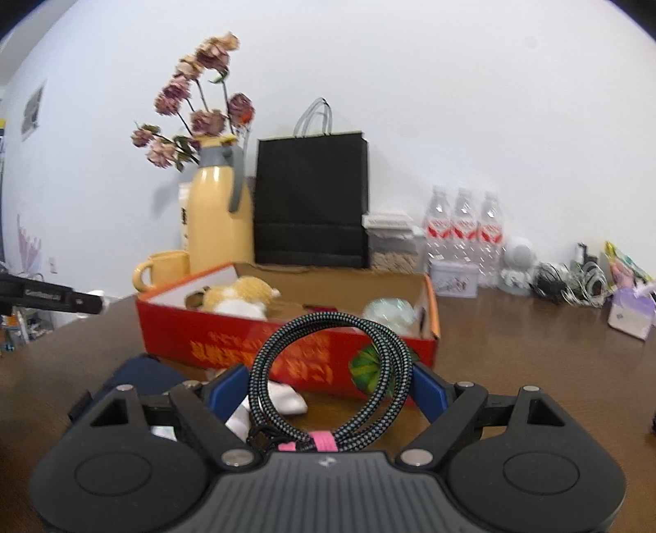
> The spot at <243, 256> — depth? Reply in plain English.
The camera sees the spot at <243, 256> at a depth of 0.593 m.
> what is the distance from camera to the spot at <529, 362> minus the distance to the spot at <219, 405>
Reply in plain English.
With the spot at <219, 405> set to zero depth, the spot at <529, 362> sits at 0.218 m.
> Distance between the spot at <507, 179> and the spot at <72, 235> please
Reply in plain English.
The direct distance between the spot at <507, 179> and the spot at <72, 235> works out to 1.689 m.
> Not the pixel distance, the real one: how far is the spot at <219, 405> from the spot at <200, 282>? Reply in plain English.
A string stretched from the spot at <219, 405> to the spot at <200, 282> would measure 0.368 m.
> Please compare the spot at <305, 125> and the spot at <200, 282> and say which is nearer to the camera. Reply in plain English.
Of the two, the spot at <305, 125> and the spot at <200, 282>, the one nearest the camera is the spot at <200, 282>.
